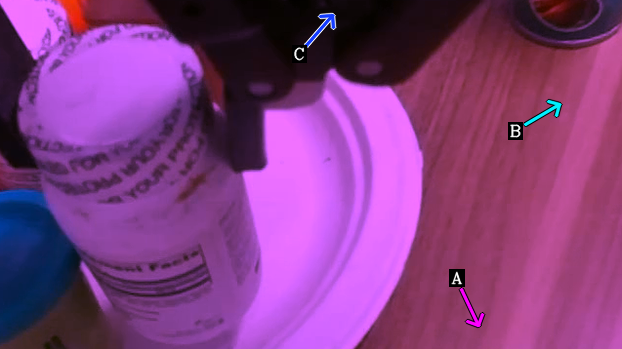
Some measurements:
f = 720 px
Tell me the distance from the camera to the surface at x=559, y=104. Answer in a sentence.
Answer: The distance from the camera to the surface at x=559, y=104 is 28.3 cm.
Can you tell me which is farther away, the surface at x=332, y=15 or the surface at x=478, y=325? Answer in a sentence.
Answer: Between the surface at x=332, y=15 and the surface at x=478, y=325, the greater distance from the camera belongs to the surface at x=478, y=325.
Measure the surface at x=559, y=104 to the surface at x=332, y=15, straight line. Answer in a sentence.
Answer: As the crow flies, the surface at x=559, y=104 to the surface at x=332, y=15 is 19.0 cm.
